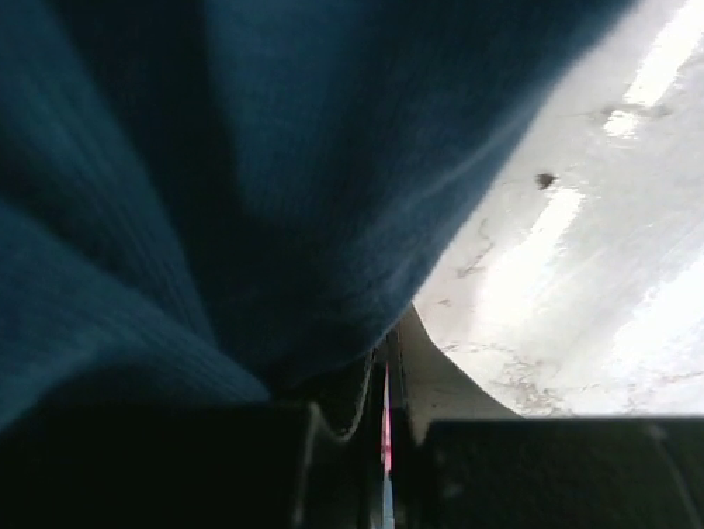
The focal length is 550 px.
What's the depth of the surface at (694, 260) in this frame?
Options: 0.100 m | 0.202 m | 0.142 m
0.142 m

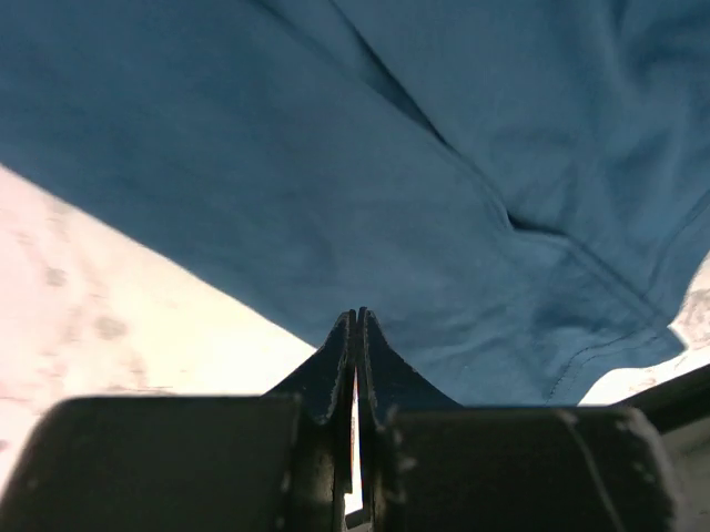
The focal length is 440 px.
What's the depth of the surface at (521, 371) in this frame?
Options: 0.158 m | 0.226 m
0.226 m

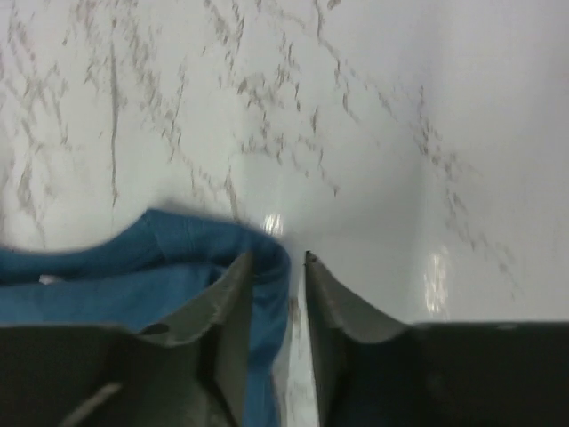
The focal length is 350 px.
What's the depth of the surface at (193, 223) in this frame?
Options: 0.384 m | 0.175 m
0.175 m

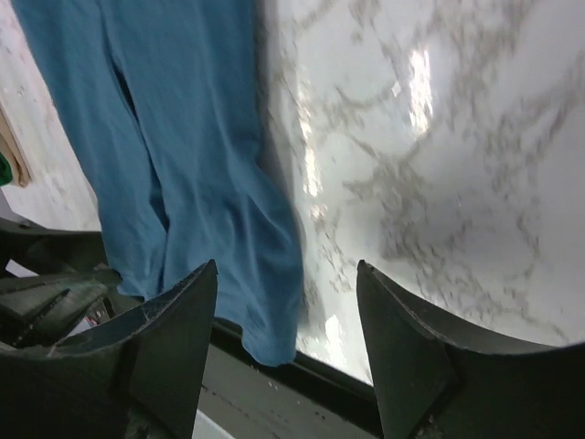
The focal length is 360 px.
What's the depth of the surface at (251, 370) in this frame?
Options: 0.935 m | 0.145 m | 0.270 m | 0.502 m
0.270 m

